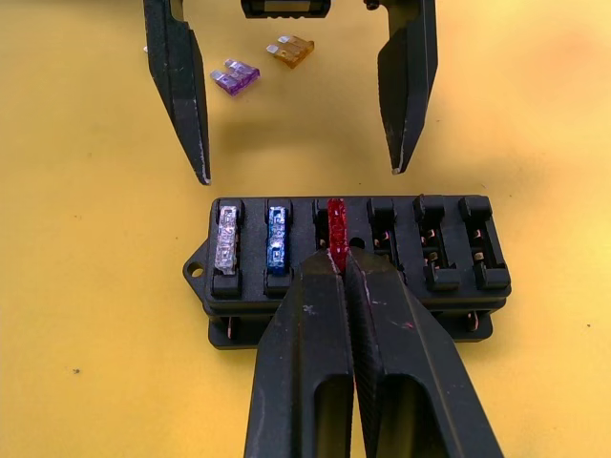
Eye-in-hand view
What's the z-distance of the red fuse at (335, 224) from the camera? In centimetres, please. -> About 11.2 centimetres.
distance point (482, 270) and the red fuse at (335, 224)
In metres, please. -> About 0.046 metres.
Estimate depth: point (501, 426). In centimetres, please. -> About 11.5 centimetres.
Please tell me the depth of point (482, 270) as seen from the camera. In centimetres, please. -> About 11.1 centimetres.
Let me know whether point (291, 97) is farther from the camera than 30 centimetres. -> Nope.
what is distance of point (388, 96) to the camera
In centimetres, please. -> About 14.3 centimetres.
